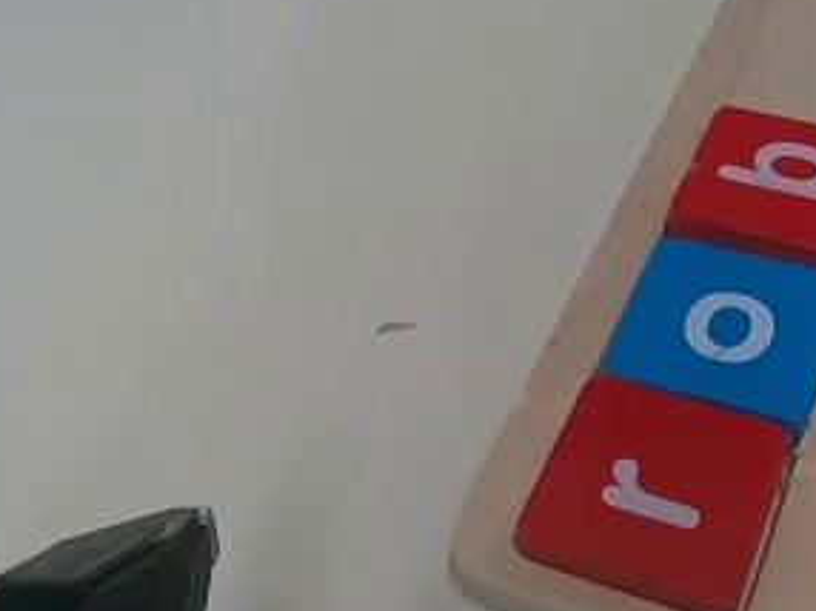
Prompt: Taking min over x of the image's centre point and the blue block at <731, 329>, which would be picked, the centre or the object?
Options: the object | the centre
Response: the centre

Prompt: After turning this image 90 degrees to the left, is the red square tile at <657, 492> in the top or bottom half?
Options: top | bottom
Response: top

